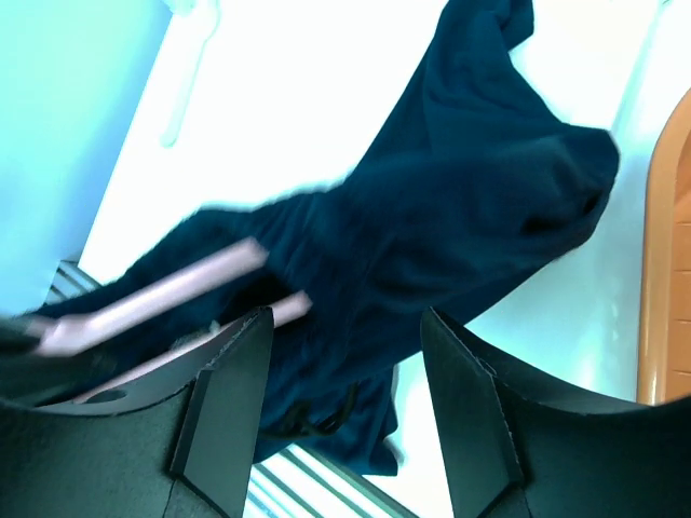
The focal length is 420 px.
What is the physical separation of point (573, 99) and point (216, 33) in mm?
455

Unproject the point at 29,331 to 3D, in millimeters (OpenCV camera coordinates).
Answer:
(-121, 26, 158)

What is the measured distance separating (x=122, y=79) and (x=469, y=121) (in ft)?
1.777

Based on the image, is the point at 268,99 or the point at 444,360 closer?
the point at 444,360

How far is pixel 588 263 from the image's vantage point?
31.2 centimetres

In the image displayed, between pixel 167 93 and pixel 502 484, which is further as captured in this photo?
pixel 167 93

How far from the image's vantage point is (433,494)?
0.338 meters

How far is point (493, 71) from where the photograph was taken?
0.352 meters

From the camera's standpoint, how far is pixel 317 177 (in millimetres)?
442

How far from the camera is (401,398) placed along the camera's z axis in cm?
36.3

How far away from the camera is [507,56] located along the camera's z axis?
34.8 cm

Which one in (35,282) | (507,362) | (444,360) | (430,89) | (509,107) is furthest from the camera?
(35,282)

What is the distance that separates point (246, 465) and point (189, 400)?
0.050 meters

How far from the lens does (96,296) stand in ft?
0.548

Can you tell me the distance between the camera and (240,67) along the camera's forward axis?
0.525 metres

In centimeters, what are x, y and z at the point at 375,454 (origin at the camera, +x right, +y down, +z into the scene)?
(2.1, 16.1, 35.5)

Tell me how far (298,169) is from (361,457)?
290mm
